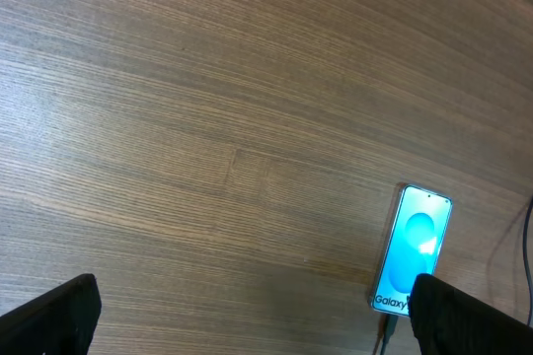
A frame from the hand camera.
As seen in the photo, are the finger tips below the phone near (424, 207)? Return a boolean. True.
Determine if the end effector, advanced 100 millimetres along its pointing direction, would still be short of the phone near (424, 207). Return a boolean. True
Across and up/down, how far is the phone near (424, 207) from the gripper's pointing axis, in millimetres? Move the gripper 193 millimetres to the right and 119 millimetres down.
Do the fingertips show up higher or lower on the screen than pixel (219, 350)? In the photo, the fingertips appear higher than pixel (219, 350).
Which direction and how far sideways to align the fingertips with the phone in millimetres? It comes to 193 millimetres to the right.
